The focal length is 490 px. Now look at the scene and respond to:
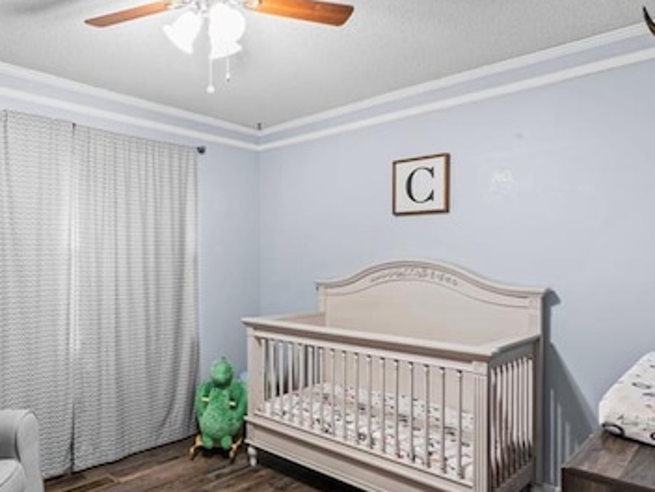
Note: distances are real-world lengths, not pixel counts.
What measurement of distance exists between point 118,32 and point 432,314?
223 centimetres

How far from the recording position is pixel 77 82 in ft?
8.96

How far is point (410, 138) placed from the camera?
324 cm

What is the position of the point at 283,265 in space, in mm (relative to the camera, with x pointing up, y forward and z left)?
(-159, 3838, 369)

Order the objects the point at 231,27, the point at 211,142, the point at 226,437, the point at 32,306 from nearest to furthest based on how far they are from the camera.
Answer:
1. the point at 231,27
2. the point at 32,306
3. the point at 226,437
4. the point at 211,142

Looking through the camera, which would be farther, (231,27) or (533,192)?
(533,192)

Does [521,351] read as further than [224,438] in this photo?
No

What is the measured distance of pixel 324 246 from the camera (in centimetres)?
361

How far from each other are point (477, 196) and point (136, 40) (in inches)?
78.0

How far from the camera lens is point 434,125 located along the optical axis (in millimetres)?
3150

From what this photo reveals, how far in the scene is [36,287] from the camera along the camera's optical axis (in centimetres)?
247

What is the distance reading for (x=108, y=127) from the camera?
2924 millimetres

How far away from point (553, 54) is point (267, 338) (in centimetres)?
206

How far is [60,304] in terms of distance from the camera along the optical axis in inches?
102

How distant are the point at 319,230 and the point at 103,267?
1558mm

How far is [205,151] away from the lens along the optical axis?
3.54m

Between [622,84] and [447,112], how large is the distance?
2.62ft

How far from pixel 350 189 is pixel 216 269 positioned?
3.67ft

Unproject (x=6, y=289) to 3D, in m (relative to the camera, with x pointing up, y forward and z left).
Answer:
(-0.23, 2.33, 1.72)

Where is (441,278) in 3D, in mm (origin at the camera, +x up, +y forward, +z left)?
(-199, 3019, -616)

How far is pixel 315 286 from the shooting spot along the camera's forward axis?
3636 millimetres

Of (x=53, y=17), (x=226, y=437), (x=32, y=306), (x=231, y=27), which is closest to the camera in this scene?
(x=231, y=27)

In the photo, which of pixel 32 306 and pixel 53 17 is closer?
pixel 53 17
